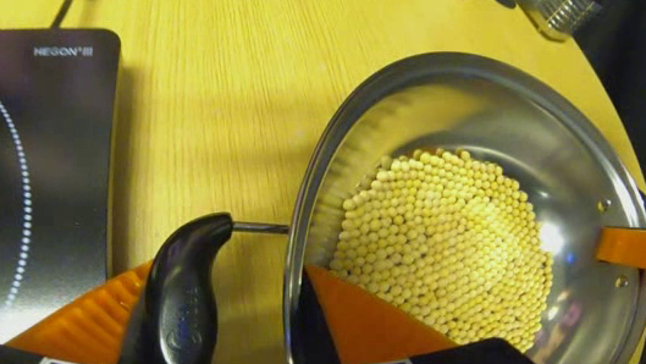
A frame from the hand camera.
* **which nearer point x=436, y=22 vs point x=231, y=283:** Point x=231, y=283
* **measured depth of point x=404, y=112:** 197 millimetres
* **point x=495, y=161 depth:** 246 millimetres
